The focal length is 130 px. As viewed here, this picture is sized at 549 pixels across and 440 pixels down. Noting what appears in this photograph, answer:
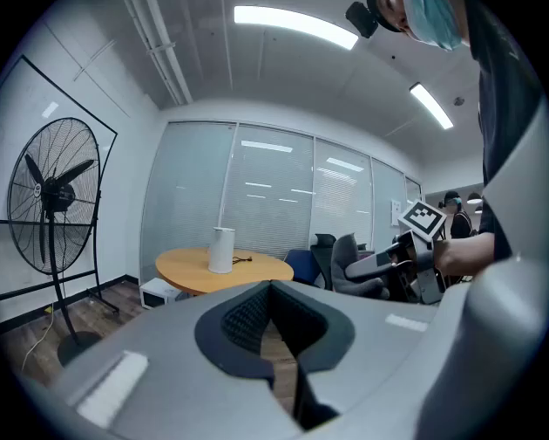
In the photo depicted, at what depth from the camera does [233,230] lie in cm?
76.7

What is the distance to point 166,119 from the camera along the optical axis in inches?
50.92

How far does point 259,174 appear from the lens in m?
1.523

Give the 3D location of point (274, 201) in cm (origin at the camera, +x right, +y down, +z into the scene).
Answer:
(-0.5, -22.3, 154.4)

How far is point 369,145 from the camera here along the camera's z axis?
1.800 meters

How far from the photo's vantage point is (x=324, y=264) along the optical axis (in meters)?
1.305

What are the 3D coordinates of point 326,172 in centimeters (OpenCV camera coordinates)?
(70.3, -64.2, 165.5)

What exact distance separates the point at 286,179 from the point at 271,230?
65.4 cm

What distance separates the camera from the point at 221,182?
1.455 meters

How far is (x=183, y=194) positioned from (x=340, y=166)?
6.927 feet

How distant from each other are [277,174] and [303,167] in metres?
0.365

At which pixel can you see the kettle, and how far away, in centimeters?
(222,250), 70.0 centimeters

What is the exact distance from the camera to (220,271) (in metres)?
0.692

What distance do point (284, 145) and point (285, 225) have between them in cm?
104.3

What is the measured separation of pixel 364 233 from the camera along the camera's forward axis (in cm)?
173.9

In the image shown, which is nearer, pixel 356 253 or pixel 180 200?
pixel 356 253

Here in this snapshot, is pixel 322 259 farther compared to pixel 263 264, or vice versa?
pixel 322 259

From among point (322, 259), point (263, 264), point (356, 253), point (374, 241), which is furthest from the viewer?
point (374, 241)
